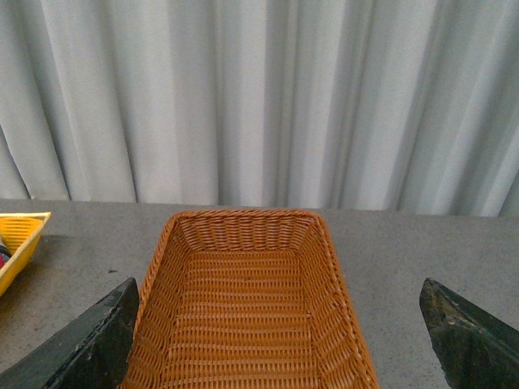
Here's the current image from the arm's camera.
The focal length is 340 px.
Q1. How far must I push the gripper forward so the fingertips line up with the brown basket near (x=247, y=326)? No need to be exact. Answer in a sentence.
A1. Looking down the gripper's axis, the fingertips are behind the brown basket by 219 mm.

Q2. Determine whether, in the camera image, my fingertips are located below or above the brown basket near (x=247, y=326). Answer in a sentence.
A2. In the camera image, the fingertips are above the brown basket near (x=247, y=326).

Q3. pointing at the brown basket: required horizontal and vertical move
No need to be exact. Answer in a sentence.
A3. The alignment correction needed for the brown basket in the end effector's frame is 6 mm to the left and 268 mm down.

